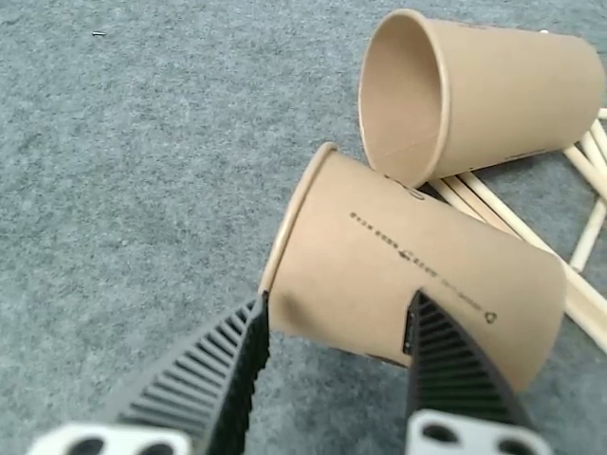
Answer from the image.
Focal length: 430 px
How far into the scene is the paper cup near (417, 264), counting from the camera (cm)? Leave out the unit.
12.3
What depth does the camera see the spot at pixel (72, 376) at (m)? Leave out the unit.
0.170
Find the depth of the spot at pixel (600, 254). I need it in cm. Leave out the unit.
18.6
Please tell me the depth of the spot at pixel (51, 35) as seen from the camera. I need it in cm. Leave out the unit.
28.1
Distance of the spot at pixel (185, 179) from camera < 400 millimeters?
Yep
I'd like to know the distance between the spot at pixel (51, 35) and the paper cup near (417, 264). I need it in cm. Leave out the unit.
28.8
